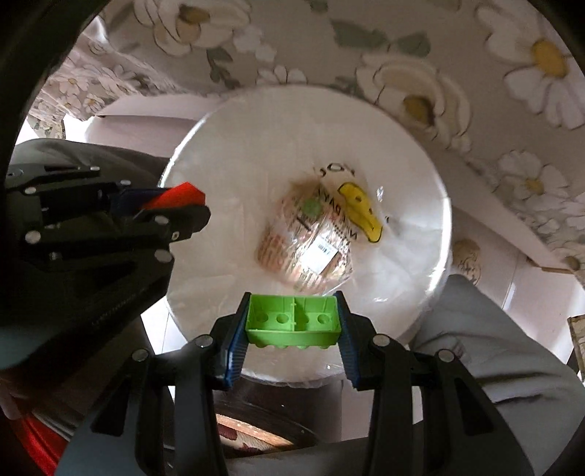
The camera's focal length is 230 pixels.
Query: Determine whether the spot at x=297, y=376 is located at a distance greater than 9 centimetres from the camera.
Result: Yes.
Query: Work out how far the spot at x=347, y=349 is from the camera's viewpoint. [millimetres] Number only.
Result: 81
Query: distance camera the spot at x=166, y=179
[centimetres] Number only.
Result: 17.2
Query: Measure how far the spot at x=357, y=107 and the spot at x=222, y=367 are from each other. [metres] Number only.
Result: 0.182
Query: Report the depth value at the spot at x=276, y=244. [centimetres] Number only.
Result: 42.8
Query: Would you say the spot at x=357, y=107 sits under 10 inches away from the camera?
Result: Yes.
